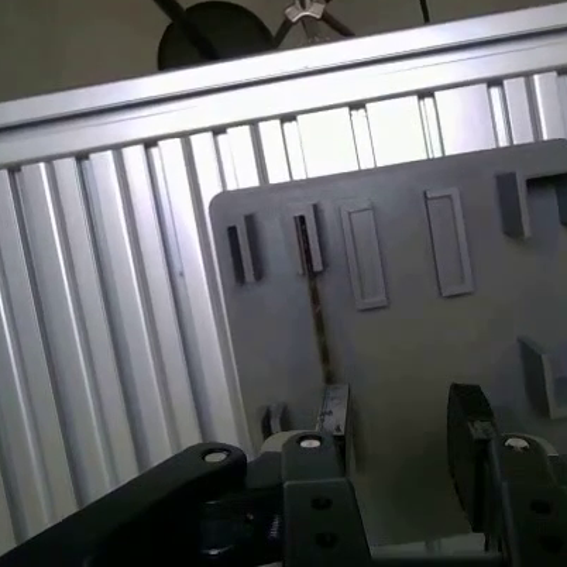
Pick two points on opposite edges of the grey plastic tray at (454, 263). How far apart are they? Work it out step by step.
True size ≈ 21.5 cm
Edges: (395, 165), (454, 533)
Size in pixels = √((454 - 395)² + (533 - 165)²) = 373 px
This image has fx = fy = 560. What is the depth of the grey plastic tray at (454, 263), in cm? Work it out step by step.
Depth = focal length · true size / size in pixels = 560 · 21.5 / 373 = 32.3 cm
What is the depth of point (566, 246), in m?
0.31
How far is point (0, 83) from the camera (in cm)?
106.9
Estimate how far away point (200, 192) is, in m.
0.32
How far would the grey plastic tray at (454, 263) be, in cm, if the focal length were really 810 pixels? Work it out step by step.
Depth = focal length · true size / size in pixels = 810 · 21.5 / 373 = 46.7 cm
